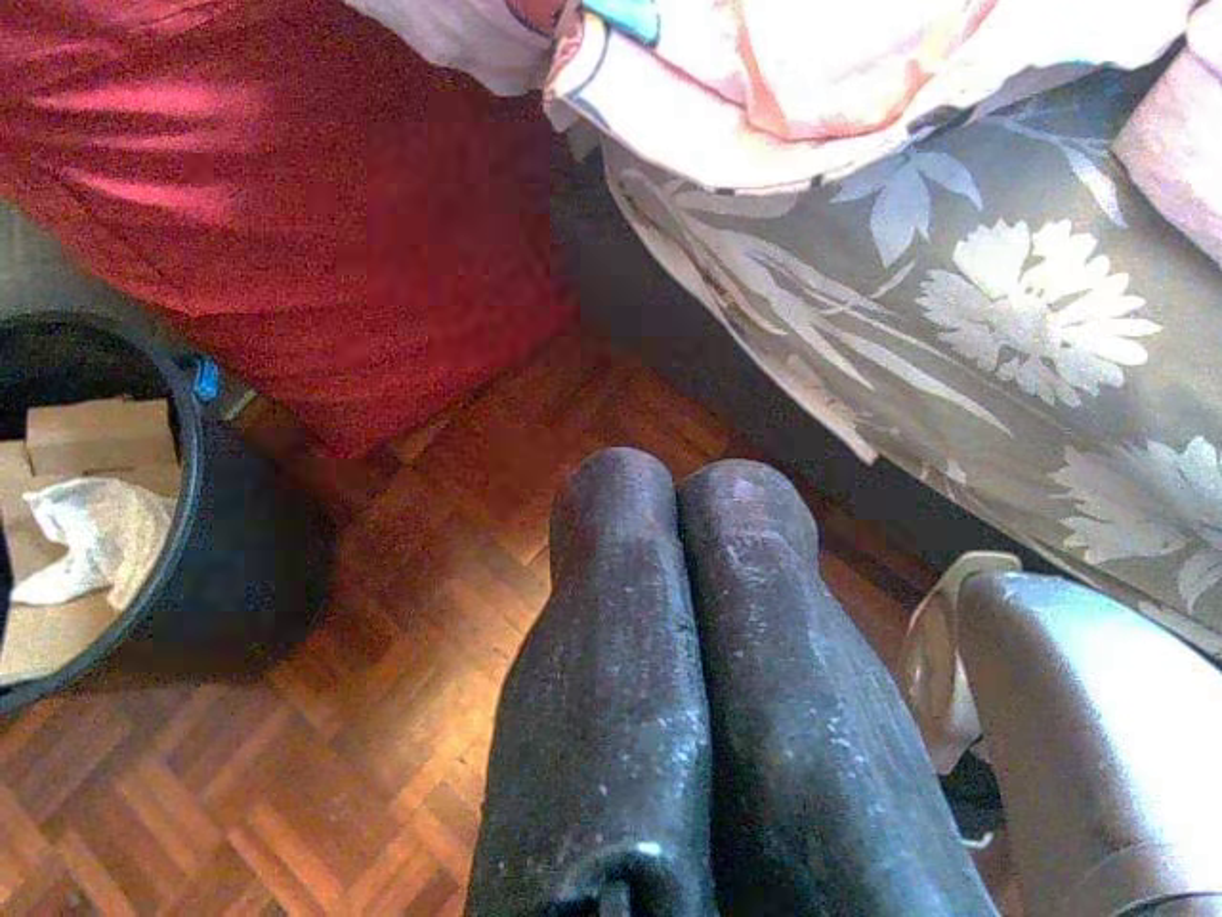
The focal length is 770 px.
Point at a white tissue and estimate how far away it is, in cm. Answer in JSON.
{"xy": [111, 524], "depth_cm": 67.1}
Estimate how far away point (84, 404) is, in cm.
66.9
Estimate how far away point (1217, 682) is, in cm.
24.9
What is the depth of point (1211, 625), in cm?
45.7
